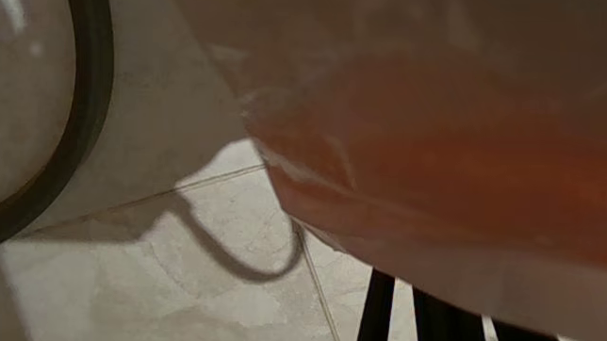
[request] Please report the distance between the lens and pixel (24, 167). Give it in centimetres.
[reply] 33.2
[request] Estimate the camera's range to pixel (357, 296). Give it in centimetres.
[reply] 38.6
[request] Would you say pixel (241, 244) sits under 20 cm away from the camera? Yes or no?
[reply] No
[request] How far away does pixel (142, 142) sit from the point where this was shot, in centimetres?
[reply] 33.4
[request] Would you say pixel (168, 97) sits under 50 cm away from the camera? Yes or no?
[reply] Yes
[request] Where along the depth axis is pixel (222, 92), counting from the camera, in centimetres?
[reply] 32.8
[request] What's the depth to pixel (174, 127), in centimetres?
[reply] 33.3
